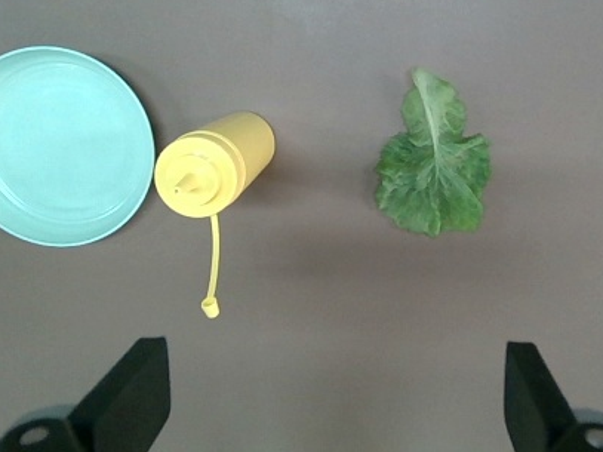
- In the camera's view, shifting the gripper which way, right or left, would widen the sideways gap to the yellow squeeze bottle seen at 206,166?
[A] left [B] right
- [B]
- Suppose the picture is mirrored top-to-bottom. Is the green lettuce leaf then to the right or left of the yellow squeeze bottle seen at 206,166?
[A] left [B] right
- [B]
